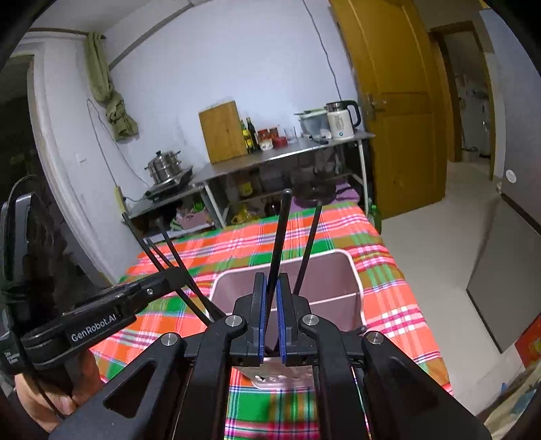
### Tell me the distance from the camera to the holder at (351, 271).
Looks like 18.3 centimetres.

### Let me check the distance from the holder at (351, 271) to point (192, 213).
Estimated: 127.5 centimetres.

### Please determine how far apart point (249, 386) and point (271, 86) are.
Looks like 165.9 centimetres.

### i need the depth for point (271, 86)
Somewhere near 129.6 centimetres.

### If you measured straight from point (326, 344) to point (219, 335) with a ruler, what would you get?
3.9 centimetres

### So how much further back is point (192, 213) than point (326, 344), then?
By about 124.8 centimetres.

### What depth would a depth sensor at the camera report for point (407, 83)?
Looks like 94.0 centimetres.

### How much is the distance from point (111, 310) to point (407, 83)?
About 171.6 centimetres.

